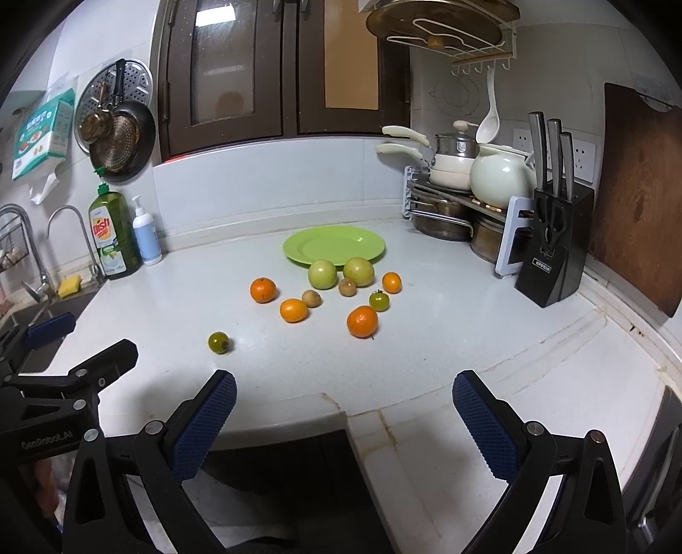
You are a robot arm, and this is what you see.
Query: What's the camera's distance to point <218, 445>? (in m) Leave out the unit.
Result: 0.215
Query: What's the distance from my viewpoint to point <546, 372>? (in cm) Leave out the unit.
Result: 26.0
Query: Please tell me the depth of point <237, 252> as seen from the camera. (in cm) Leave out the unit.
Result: 57.9
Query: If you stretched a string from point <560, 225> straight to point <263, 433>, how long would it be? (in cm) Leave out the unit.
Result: 50.0
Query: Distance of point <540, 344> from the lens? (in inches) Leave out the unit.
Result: 12.0
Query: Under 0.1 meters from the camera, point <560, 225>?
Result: no
